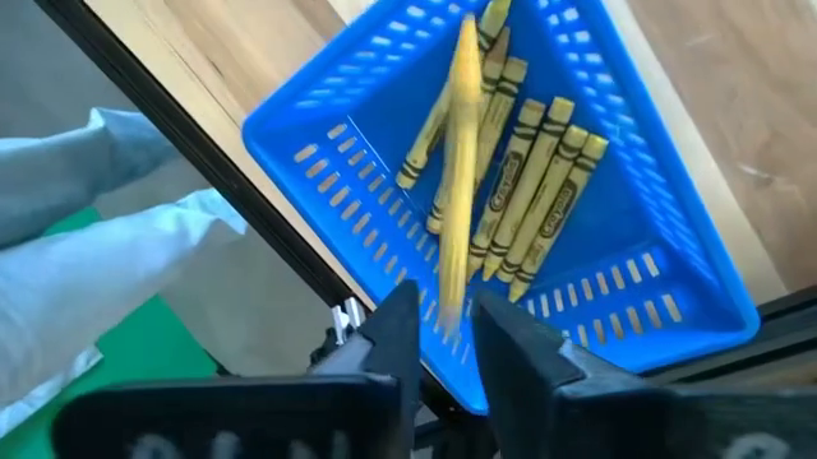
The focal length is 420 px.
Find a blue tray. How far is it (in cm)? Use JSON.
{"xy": [640, 274], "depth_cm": 17.8}
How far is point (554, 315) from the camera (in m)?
0.193
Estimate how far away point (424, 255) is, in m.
0.197
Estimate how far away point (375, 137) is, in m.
0.191
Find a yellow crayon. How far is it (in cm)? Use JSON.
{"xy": [531, 112], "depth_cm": 16.4}
